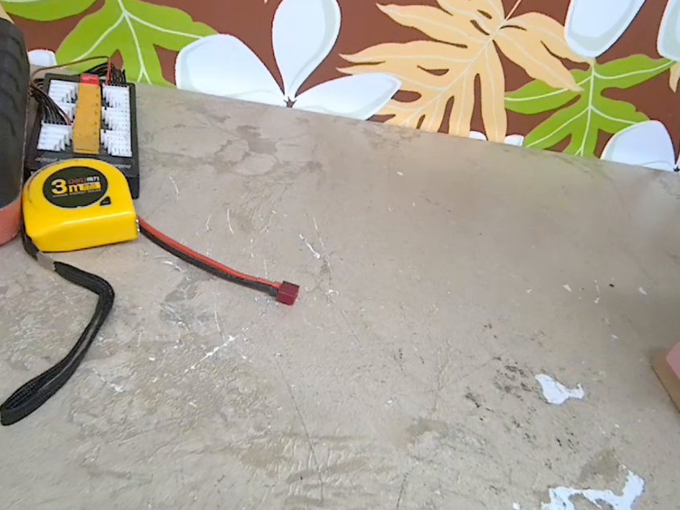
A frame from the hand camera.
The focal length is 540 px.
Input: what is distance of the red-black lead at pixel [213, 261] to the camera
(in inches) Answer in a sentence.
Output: In camera coordinates, the red-black lead at pixel [213, 261] has a depth of 12.7 inches.
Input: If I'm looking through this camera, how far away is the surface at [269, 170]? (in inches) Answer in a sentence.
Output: In camera coordinates, the surface at [269, 170] has a depth of 17.2 inches.
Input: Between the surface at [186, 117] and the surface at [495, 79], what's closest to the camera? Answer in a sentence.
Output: In this photo, of the surface at [186, 117] and the surface at [495, 79], the one closer to the camera is the surface at [186, 117].
